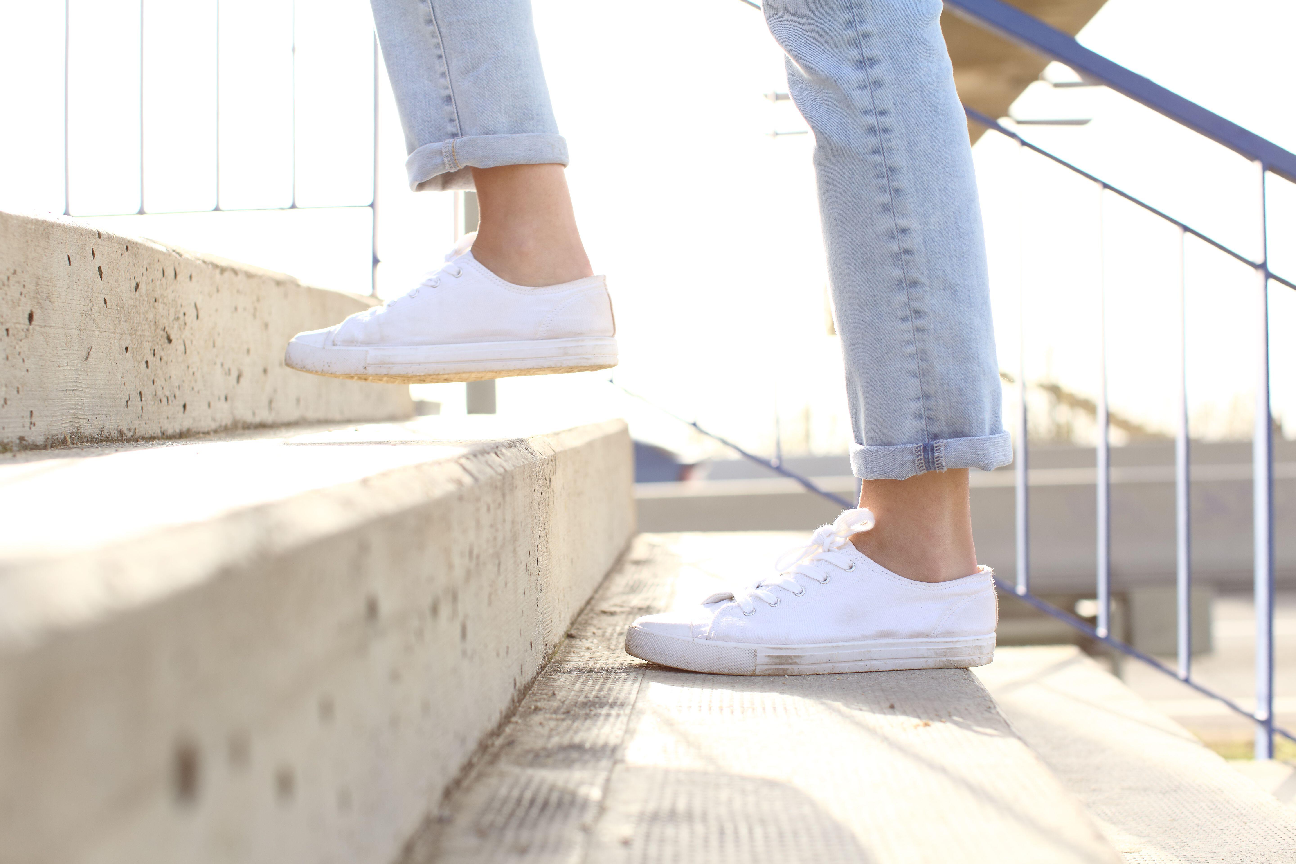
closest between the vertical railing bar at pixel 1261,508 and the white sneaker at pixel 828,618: the white sneaker
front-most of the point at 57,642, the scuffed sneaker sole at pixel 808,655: the point at 57,642
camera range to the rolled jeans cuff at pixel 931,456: 0.84 meters
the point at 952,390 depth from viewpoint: 0.82 meters
